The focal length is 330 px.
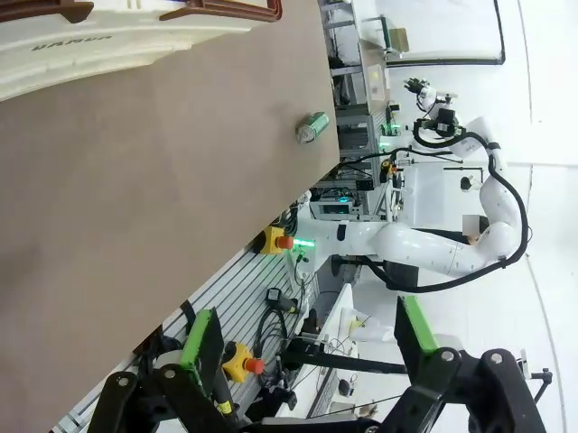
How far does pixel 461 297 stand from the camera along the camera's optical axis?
3171mm

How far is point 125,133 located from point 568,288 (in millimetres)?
4118

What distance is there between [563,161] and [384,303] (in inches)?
113.47

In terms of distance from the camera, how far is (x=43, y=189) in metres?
0.27

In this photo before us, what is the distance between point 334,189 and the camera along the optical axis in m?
3.11

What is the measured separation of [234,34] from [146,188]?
358mm

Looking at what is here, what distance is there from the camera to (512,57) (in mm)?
2826

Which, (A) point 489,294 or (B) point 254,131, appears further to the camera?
(A) point 489,294

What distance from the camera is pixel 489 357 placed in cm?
8.8

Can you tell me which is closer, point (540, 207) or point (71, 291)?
point (71, 291)

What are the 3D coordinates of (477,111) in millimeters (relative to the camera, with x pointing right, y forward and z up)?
(2252, 3333, 1325)

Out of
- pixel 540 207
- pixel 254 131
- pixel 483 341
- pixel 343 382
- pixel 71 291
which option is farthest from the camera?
pixel 540 207

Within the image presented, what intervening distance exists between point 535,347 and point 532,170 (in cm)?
220.2

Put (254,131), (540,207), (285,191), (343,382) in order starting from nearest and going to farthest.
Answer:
(254,131)
(285,191)
(343,382)
(540,207)

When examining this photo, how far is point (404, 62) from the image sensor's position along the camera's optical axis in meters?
3.47

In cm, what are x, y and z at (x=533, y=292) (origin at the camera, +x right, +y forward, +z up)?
(267.2, 283.0, -78.1)

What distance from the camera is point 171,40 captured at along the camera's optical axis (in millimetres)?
273

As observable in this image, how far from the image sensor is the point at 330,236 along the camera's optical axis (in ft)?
3.45

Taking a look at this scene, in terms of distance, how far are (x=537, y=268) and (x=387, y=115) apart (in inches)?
103.69

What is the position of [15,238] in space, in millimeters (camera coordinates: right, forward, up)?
(-272, 243, -17)

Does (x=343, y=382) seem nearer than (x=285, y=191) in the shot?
No

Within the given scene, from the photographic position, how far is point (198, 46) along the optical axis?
472 mm

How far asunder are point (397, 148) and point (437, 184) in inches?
52.17
